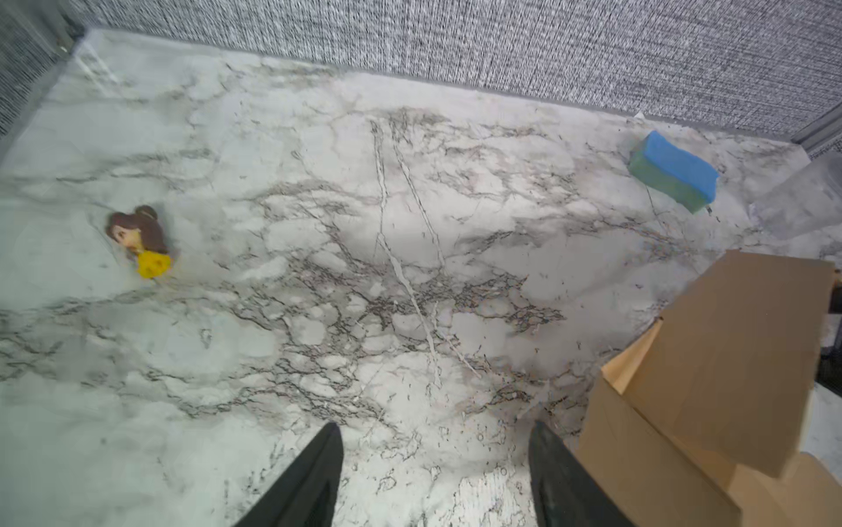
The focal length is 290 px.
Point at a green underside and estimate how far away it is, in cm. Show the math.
Position in the image: (644, 171)
Edges: (631, 159), (701, 207)
Span in the image = √((701 - 631)² + (207 - 159)²) = 85 px
Real span ≈ 11.3 cm
Distance = focal length × real span / span in the image = 290 × 11.3 / 85 = 38.6 cm
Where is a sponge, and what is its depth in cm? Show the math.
Position in the image: (679, 174)
Edges: (663, 191), (687, 152)
Span in the image = √((687 - 663)² + (191 - 152)²) = 46 px
Real span ≈ 6.1 cm
Distance = focal length × real span / span in the image = 290 × 6.1 / 46 = 38.5 cm
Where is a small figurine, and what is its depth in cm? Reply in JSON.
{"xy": [136, 231], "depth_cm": 24.4}
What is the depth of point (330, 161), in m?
0.34
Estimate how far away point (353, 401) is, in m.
0.25
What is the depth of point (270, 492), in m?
0.07
